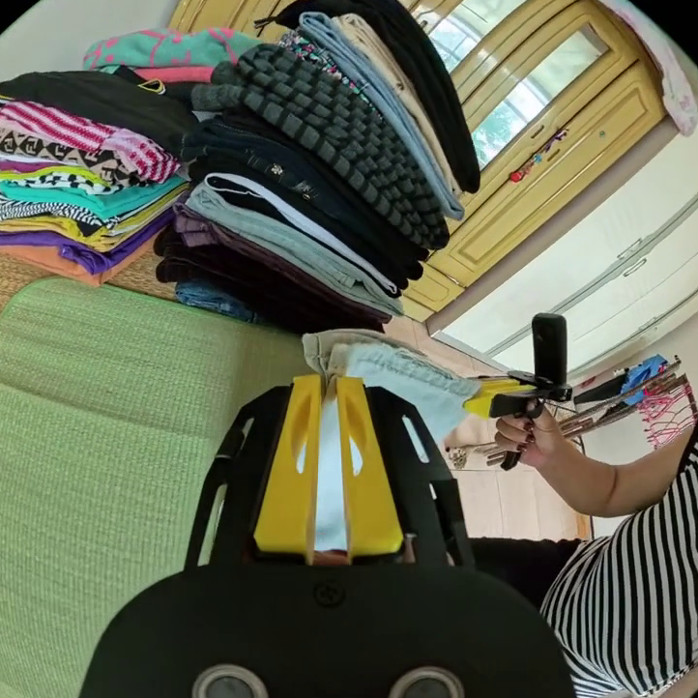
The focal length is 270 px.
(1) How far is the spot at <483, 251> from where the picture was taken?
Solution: 1.098 m.
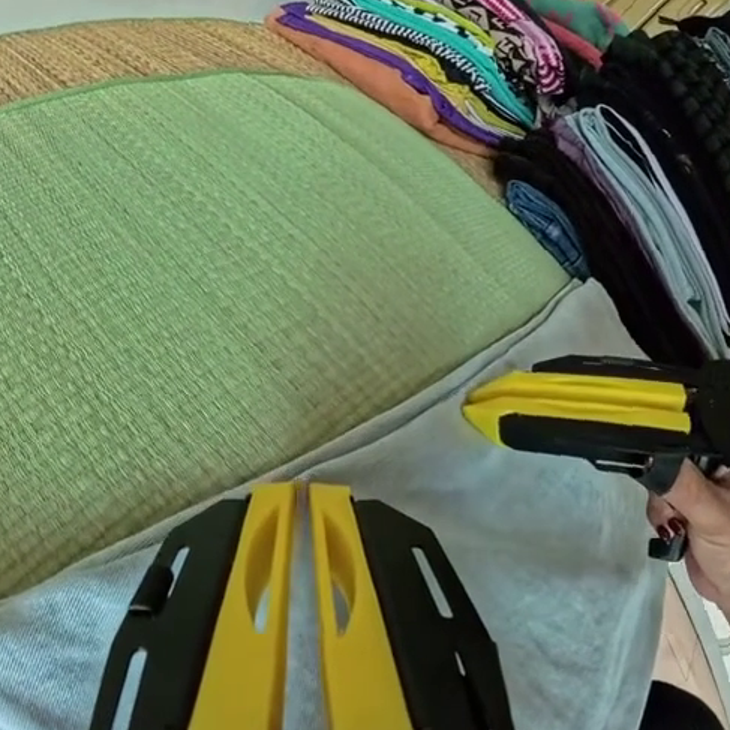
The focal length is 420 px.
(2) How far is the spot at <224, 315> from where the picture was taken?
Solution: 0.197 m.
